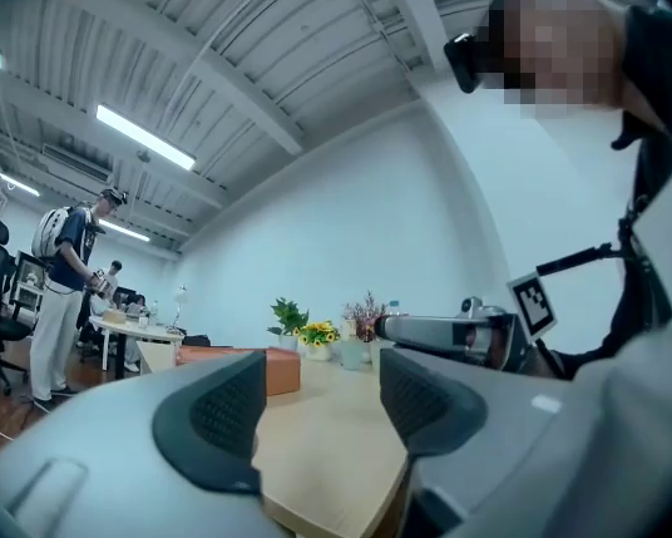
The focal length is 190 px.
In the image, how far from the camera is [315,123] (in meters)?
1.819

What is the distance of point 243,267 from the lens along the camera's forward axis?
6.996ft

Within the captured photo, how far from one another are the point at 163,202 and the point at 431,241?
4.473 m

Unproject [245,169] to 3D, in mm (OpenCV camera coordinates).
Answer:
(-1317, -1451, 2385)

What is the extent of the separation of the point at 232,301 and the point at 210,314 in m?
0.662

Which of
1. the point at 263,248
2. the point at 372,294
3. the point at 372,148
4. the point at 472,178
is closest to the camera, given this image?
the point at 472,178

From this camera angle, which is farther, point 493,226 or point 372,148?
point 372,148

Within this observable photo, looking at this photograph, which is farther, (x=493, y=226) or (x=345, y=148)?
(x=345, y=148)

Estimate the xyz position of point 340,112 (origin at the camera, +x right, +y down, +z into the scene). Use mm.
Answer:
(69, -1703, 1695)

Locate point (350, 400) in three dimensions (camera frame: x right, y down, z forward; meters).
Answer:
(0.029, 0.245, 0.314)

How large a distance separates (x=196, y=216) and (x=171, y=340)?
349.1 cm

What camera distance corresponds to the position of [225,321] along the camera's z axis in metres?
2.114

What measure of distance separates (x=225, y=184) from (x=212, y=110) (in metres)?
1.310

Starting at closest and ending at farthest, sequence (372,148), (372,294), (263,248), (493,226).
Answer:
1. (493,226)
2. (372,294)
3. (372,148)
4. (263,248)

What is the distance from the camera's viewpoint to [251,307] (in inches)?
74.39

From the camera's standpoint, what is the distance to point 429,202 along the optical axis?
45.60 inches

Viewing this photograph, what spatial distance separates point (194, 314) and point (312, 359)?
297.5 centimetres

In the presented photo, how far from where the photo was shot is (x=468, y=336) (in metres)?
0.133

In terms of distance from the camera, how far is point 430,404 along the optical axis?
5.6 cm

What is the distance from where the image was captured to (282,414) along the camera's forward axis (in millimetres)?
245

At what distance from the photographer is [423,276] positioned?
1093 mm

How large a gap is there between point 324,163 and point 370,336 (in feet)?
5.767
